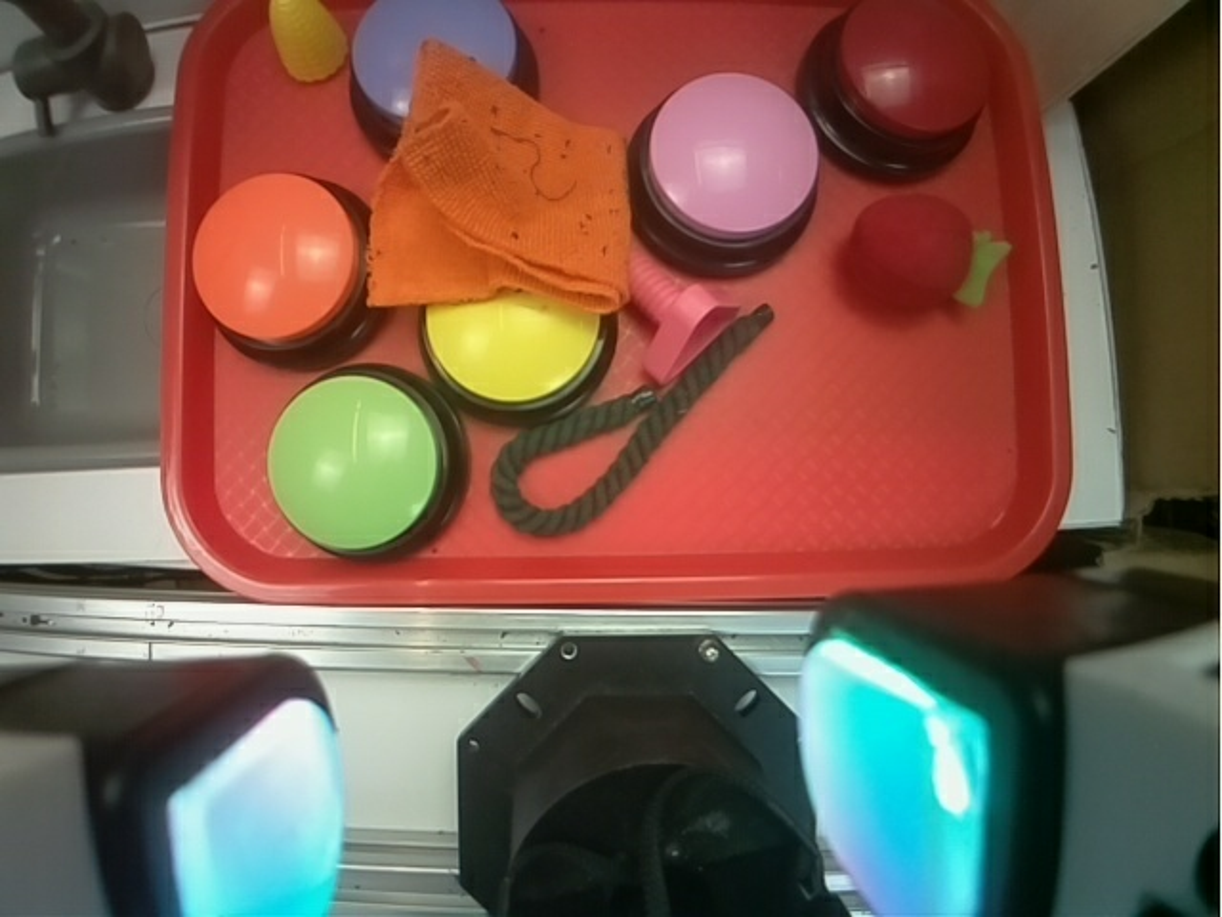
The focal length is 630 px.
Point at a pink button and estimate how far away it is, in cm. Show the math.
Position in the image: (730, 153)
Edges: (644, 160), (818, 160)
Size in the image = 818 - 644 = 174 px
Real size ≈ 7.3 cm
Distance from the camera = focal length * real size / size in the image = 630 * 7.3 / 174 = 26.4 cm
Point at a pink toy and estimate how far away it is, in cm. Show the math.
Position in the image: (678, 329)
Edges: (643, 363), (688, 282)
Size in the image = sqrt((688 - 643)^2 + (363 - 282)^2) = 93 px
Real size ≈ 3.8 cm
Distance from the camera = focal length * real size / size in the image = 630 * 3.8 / 93 = 25.7 cm
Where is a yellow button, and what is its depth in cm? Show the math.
Position in the image: (516, 348)
Edges: (424, 348), (602, 362)
Size in the image = sqrt((602 - 424)^2 + (362 - 348)^2) = 179 px
Real size ≈ 7.2 cm
Distance from the camera = focal length * real size / size in the image = 630 * 7.2 / 179 = 25.3 cm
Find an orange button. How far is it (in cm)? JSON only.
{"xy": [277, 258], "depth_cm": 25.0}
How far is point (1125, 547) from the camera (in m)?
0.297
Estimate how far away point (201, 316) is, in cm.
27.7
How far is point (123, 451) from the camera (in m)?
0.285
